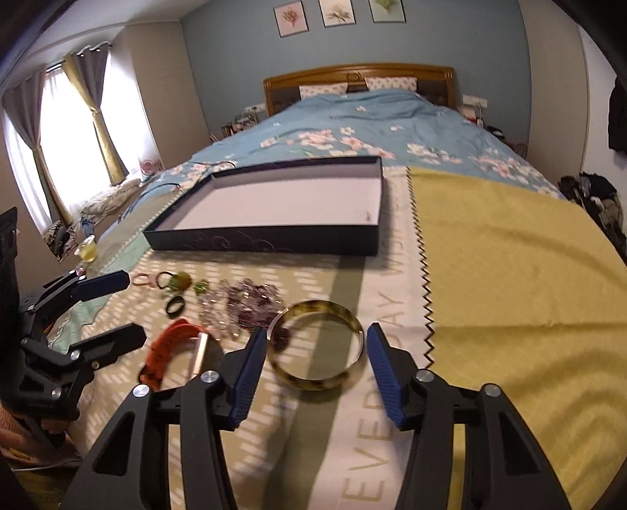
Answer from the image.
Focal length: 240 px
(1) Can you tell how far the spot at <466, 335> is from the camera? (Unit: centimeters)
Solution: Close to 13.1 cm.
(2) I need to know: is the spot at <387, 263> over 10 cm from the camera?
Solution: Yep.
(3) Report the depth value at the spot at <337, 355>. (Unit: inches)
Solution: Estimated at 5.7 in.
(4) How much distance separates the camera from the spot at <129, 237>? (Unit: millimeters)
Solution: Estimated at 339 mm.
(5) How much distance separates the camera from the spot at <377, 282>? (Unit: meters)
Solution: It's roughly 0.182 m from the lens.
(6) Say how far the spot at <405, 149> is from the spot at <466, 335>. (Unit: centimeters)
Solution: My estimate is 78.8 cm.
